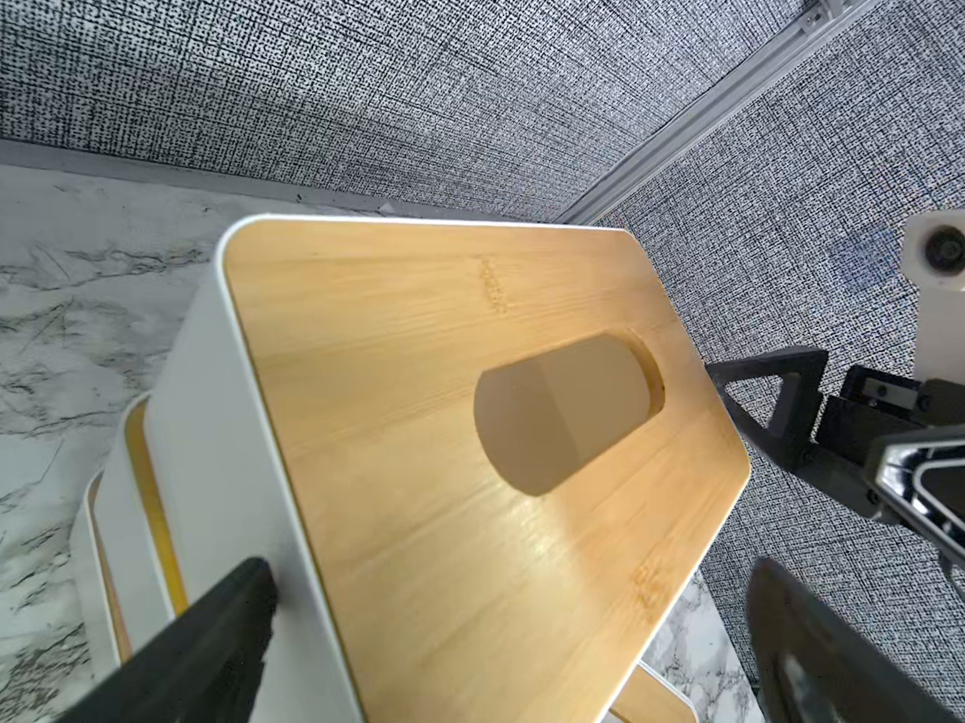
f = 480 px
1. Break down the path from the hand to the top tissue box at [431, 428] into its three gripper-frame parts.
left by 1.6 cm, up by 1.6 cm and forward by 2.4 cm
